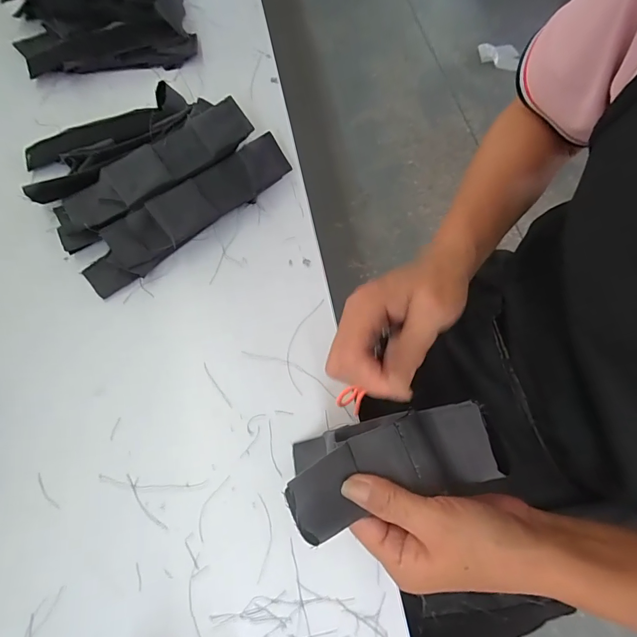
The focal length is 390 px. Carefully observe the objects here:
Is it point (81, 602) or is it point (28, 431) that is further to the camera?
point (28, 431)

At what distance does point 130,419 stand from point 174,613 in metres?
0.155

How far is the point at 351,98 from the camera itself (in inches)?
58.03

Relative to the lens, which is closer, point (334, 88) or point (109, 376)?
point (109, 376)

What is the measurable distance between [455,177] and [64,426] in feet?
4.677

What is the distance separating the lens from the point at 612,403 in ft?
0.747

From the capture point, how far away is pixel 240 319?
391mm

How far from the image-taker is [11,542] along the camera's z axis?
0.312 m

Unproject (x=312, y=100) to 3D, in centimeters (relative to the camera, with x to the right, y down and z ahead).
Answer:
(-2.1, -72.9, 132.0)

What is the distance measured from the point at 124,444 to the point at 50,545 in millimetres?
88

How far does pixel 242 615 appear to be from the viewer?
29.9 cm

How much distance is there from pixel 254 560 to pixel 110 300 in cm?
27.2

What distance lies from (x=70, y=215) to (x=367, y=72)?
154.0 cm

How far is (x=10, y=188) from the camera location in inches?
17.63

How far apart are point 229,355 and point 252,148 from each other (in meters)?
0.217

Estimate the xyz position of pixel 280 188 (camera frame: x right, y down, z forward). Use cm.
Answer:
(-4.3, -14.6, 44.4)

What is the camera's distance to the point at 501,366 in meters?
0.338

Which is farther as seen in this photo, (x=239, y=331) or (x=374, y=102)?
(x=374, y=102)

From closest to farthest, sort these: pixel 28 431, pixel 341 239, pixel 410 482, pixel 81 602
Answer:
pixel 410 482
pixel 81 602
pixel 28 431
pixel 341 239

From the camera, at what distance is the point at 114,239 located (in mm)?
382

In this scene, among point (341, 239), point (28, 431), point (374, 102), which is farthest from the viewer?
point (374, 102)

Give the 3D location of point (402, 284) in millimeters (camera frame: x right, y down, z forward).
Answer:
(49, -20, 233)

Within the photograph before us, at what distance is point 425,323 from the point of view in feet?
0.728
